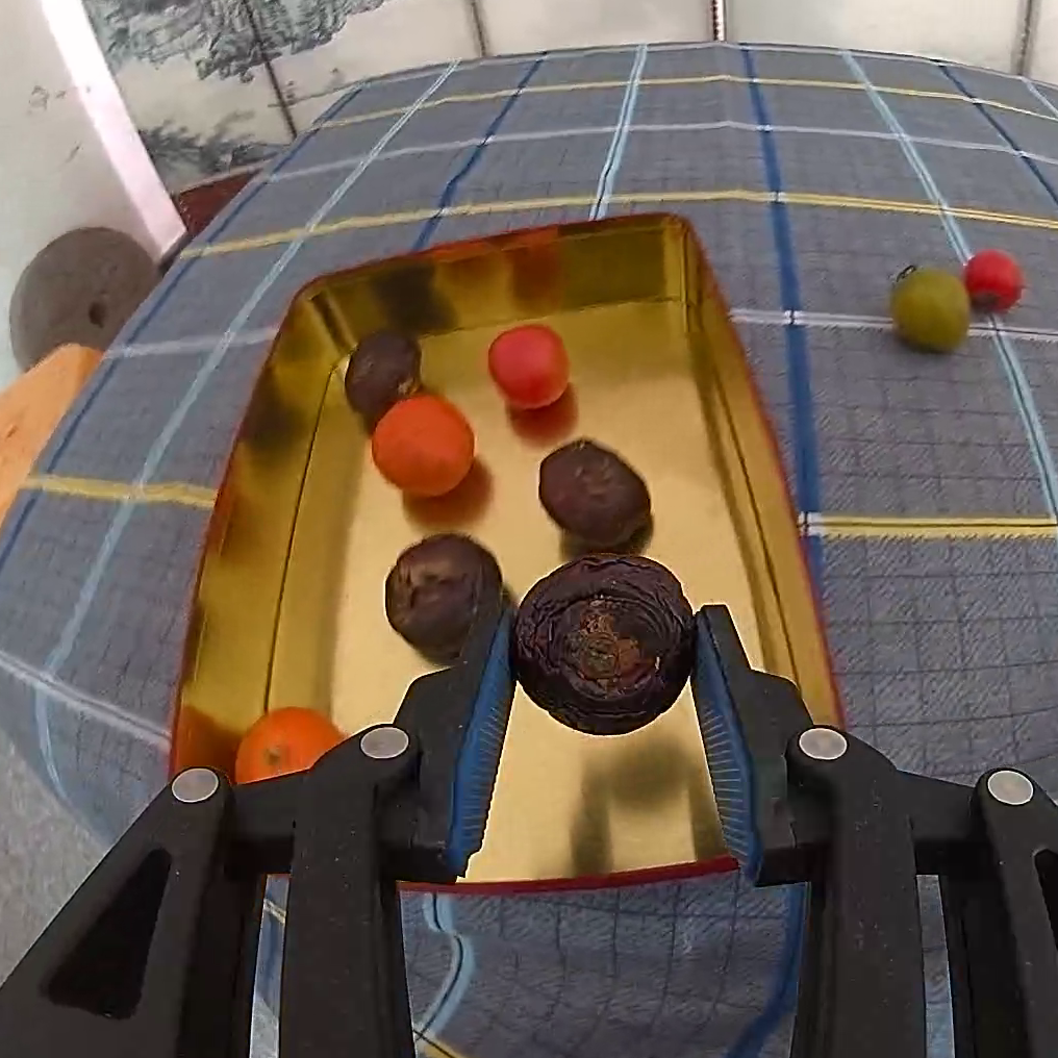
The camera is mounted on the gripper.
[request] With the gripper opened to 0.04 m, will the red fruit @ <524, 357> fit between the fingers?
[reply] yes
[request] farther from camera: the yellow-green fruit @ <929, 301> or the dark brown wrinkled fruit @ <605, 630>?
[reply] the yellow-green fruit
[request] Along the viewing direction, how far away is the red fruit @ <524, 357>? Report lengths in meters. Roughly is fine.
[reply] 0.24 m
